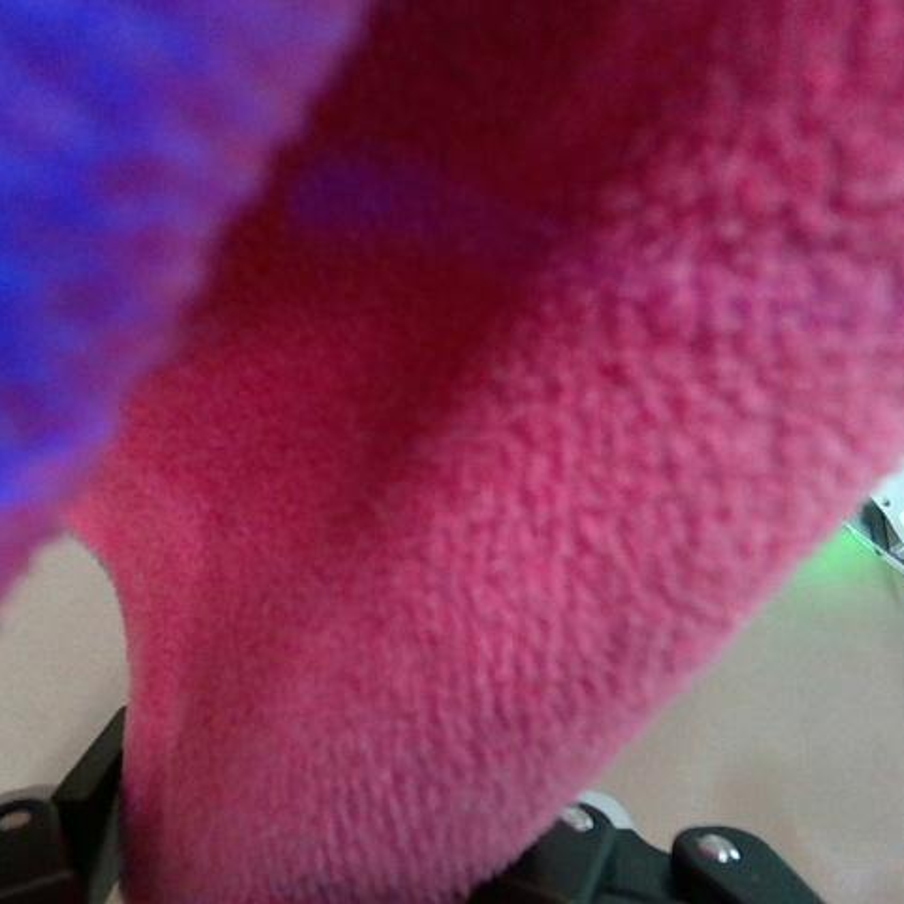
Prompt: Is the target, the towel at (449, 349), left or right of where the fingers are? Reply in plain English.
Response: Compared with the jaws, the towel at (449, 349) is off to the right.

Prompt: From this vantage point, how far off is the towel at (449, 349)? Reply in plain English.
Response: The estimated depth of the towel at (449, 349) from the camera is 0.087 m.

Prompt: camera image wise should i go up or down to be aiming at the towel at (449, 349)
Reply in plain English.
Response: The gripper, to aim squarely at the towel at (449, 349), must move in the image up.

